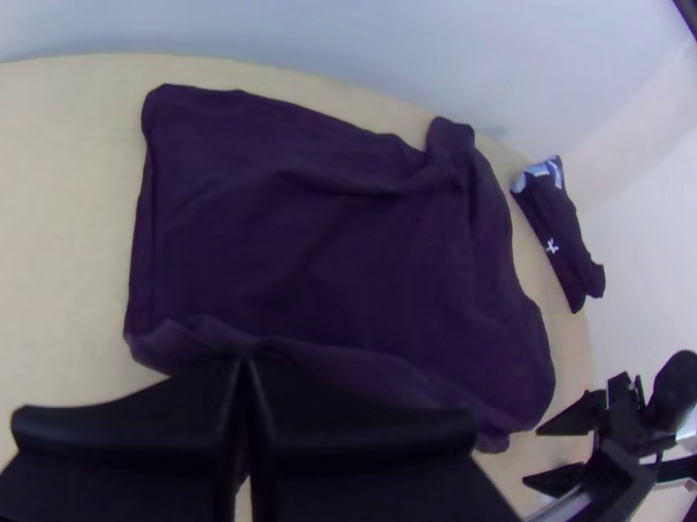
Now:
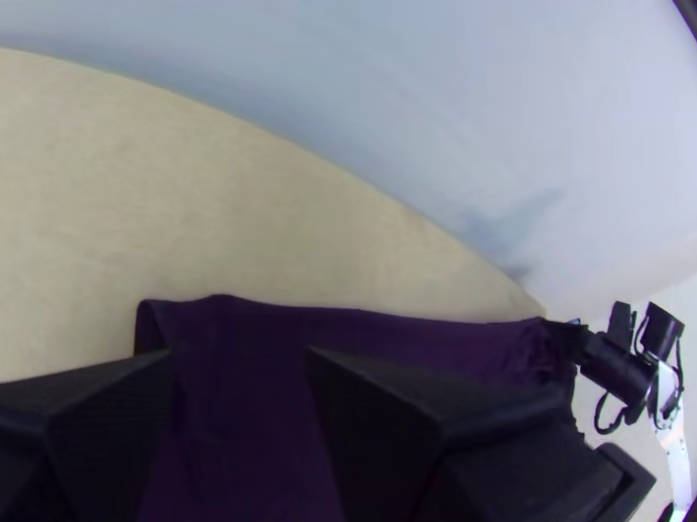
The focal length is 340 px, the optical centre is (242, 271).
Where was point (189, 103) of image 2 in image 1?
[157, 56]
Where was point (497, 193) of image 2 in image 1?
[412, 56]
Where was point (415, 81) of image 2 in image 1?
out of view
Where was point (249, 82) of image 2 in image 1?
[190, 35]
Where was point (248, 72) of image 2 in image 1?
[187, 29]
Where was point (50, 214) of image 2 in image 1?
[91, 120]
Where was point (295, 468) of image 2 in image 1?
[252, 215]
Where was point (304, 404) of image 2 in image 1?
[250, 178]
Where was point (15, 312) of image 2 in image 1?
[79, 162]
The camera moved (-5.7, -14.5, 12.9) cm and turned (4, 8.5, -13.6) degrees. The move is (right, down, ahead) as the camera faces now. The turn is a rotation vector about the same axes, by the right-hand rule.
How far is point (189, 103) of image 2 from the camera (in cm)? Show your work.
In image 1: (157, 56)
Lens distortion: too large to triangulate
Estimated depth ~ 23.7 cm
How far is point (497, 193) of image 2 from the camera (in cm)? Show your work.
In image 1: (412, 56)
Lens distortion: too large to triangulate
Estimated depth ~ 34.5 cm
